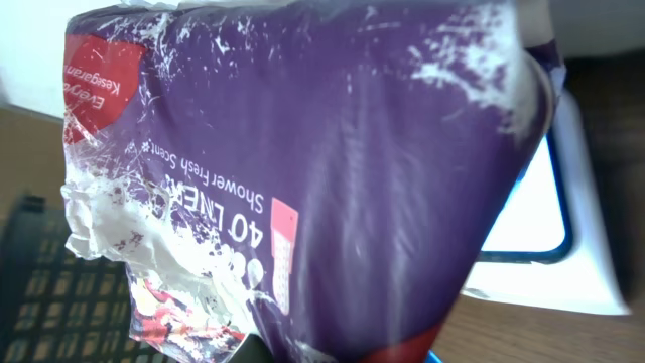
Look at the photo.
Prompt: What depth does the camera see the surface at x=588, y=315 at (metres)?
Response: about 0.187 metres

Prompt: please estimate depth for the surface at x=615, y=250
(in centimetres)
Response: about 18.5 centimetres

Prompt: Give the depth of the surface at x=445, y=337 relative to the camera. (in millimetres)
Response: about 244 millimetres

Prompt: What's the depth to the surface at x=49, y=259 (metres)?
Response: about 0.379 metres

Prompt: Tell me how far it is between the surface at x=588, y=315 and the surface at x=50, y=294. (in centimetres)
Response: about 50.3 centimetres

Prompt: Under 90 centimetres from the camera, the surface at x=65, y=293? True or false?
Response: true

